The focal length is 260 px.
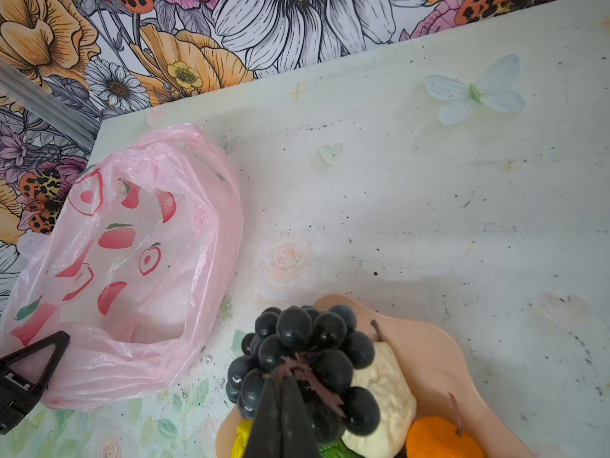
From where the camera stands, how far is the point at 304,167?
0.396m

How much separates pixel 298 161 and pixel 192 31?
0.271 meters

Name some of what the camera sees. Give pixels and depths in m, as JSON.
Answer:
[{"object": "dish", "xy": [432, 357], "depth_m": 0.229}, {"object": "plastic bag", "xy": [142, 245], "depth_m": 0.437}]

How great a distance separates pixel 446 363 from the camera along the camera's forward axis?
0.732ft

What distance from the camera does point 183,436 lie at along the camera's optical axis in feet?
1.013

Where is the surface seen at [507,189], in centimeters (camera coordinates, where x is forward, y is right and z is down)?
(31.1, 22.2, -4.0)

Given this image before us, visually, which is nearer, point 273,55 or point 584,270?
point 584,270

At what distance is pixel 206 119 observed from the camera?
1.625 feet

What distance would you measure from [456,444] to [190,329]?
26.6 cm

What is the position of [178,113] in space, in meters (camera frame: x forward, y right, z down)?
(0.528, -0.267, -0.225)

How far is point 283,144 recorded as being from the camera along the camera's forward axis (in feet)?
1.385

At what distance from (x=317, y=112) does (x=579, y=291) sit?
14.35 inches

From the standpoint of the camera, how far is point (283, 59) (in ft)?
1.525

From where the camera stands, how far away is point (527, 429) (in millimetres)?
239

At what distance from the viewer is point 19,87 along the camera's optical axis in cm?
50.0

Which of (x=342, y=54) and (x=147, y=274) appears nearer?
(x=147, y=274)

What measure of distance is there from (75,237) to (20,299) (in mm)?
92

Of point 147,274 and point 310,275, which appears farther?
point 147,274
